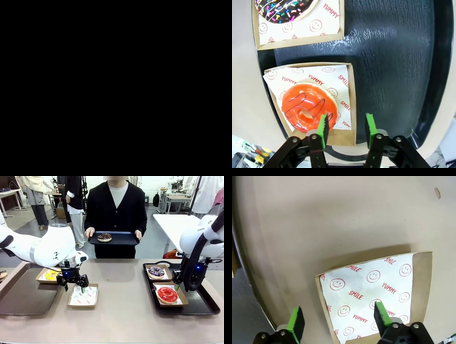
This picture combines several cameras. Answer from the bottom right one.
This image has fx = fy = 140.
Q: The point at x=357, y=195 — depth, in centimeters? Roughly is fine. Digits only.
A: 14
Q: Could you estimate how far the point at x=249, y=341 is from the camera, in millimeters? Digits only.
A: 184
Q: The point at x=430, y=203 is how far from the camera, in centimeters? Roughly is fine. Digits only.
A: 15
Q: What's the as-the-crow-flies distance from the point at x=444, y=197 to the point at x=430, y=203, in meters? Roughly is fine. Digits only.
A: 0.03
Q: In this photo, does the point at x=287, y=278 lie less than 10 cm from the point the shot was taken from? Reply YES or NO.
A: NO.
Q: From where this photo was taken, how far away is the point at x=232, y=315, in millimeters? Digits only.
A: 163
